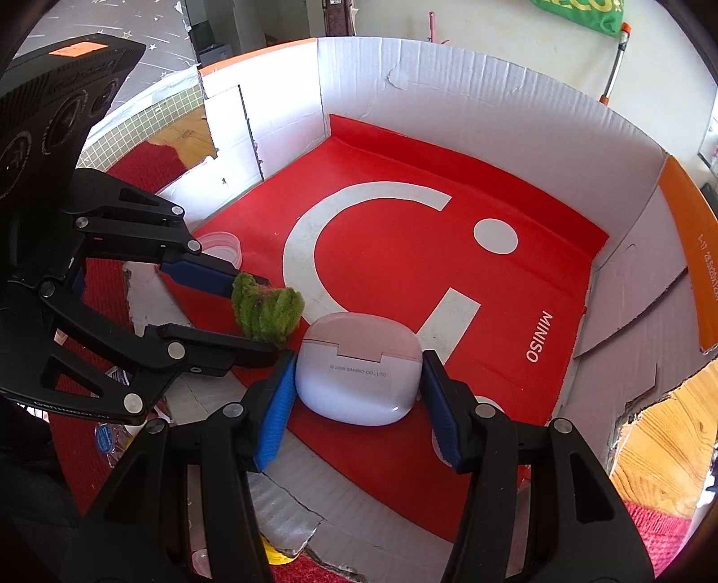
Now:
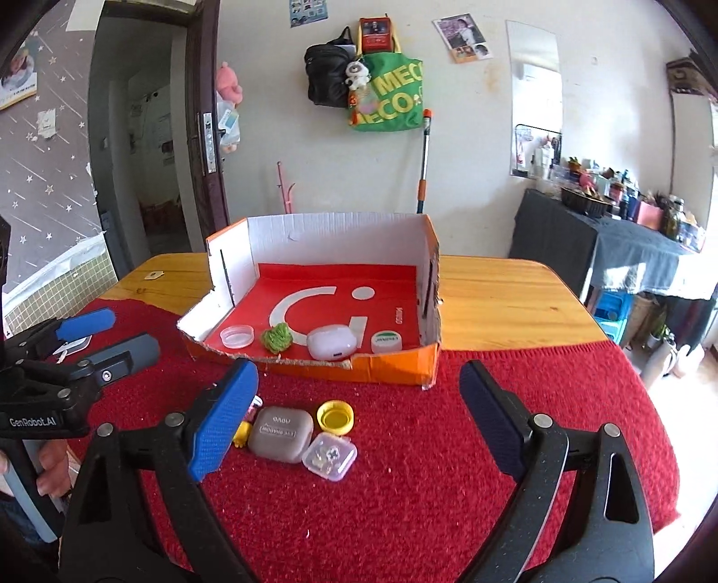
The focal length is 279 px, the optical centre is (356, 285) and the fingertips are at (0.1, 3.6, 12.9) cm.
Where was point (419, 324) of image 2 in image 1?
[565, 379]
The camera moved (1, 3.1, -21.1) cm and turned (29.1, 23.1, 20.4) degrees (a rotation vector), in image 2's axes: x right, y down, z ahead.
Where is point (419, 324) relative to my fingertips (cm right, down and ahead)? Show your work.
In image 1: (565, 379)
Lens distortion: significant, but it mostly cancels in the depth
With the camera's turn undone = (565, 379) rotated by (-29.1, -23.1, -20.4) degrees = (497, 462)
Disparity in y = 462 - 324 = 138 px
Pixels from centre = 462 - 285 = 177 px
Depth = (focal length * move down - pixels from centre * move ahead) / disparity = (279 * 3.1 - 177 * (-21.1)) / 138 = (864.9 - (-3734.7)) / 138 = 4599.6 / 138 = 33.3 cm
Right of the camera ≈ 7.7 cm
Down from the camera ≈ 4.8 cm
From the fingertips = (right, down, depth) - fingertips = (7.7, 4.8, 33.3) - (0.1, 3.6, 12.9) = (7.6, 1.2, 20.4) cm
Is that point where the fingertips would close? no
